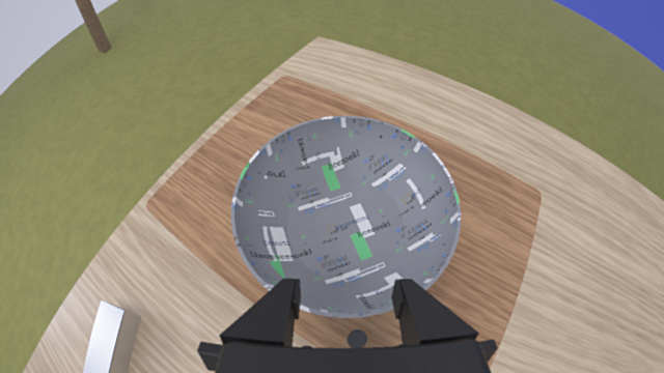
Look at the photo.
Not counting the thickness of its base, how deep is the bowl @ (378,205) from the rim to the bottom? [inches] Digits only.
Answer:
2
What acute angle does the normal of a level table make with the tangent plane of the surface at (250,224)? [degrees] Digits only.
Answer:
35
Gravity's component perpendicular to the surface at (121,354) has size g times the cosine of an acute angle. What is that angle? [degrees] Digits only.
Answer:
90
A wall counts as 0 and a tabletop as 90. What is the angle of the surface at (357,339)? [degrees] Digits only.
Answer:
90
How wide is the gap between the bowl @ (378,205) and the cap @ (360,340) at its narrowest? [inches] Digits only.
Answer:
1
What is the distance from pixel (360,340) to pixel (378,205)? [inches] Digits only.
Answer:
6
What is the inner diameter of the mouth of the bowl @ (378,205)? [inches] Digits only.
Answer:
8
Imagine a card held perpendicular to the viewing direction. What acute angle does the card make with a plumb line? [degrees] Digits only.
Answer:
57
